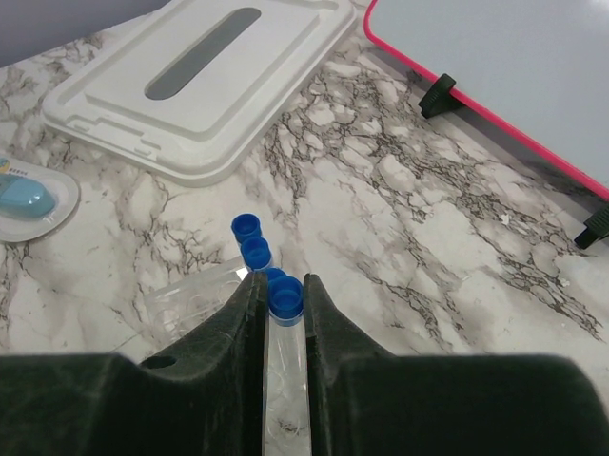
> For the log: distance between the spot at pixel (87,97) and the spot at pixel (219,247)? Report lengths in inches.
8.8
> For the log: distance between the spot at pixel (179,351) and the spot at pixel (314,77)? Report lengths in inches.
14.2
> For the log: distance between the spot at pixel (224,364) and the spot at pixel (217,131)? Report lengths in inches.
11.8
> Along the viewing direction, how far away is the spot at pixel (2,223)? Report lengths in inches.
12.4
